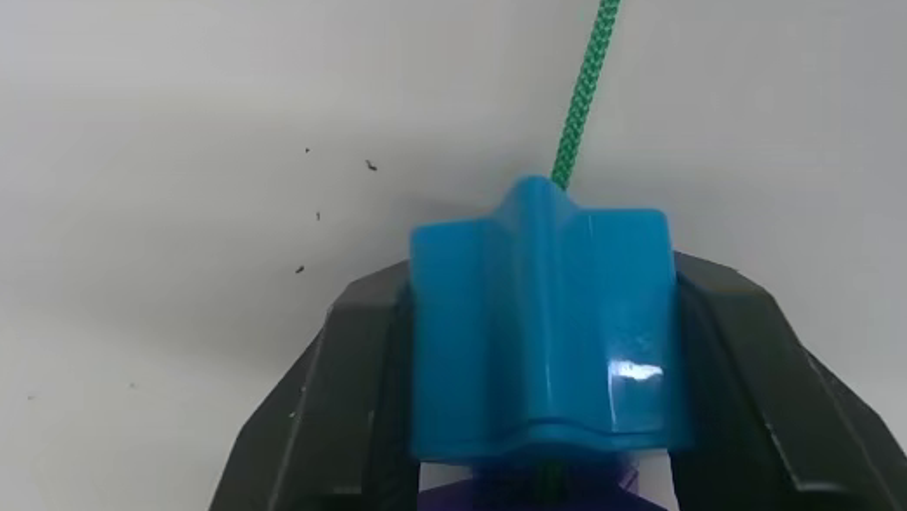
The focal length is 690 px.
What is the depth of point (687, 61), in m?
0.10
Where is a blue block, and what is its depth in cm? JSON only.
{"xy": [548, 353], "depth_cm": 7.0}
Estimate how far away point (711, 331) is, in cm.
7.0
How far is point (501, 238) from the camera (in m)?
0.08
